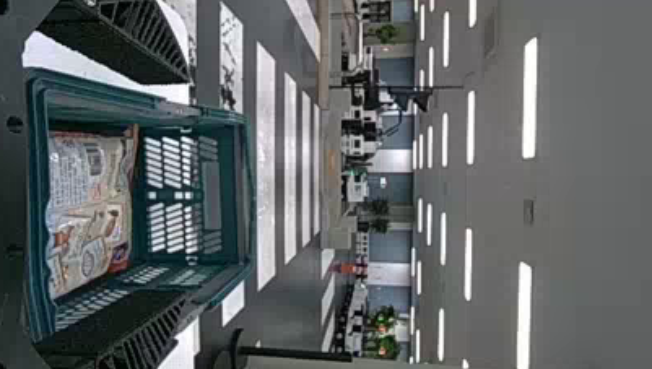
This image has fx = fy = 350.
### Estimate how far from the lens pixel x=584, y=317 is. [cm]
about 278.4 cm

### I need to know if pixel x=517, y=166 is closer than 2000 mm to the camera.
no

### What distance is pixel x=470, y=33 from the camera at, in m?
about 6.265 m

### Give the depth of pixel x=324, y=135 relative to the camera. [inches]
about 271.6 in

